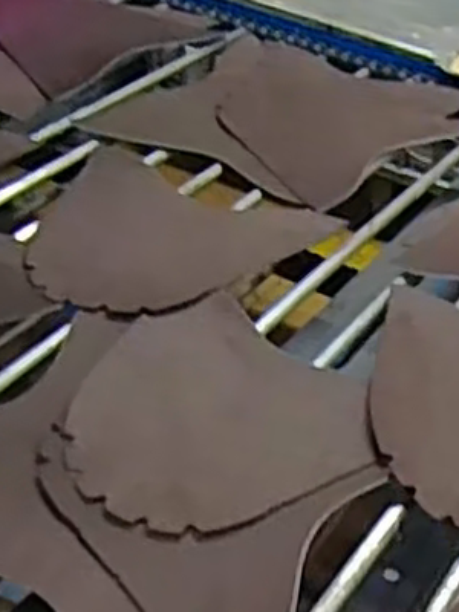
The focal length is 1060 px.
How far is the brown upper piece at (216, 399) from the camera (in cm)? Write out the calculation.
Opposite edges: (61, 423), (365, 421)
Real size ≈ 20.9 cm
Size in the image = √((365 − 61)² + (423 − 421)²) = 304 px
Distance = focal length × real size ÷ size in the image = 1060 × 20.9 ÷ 304 = 72.9 cm
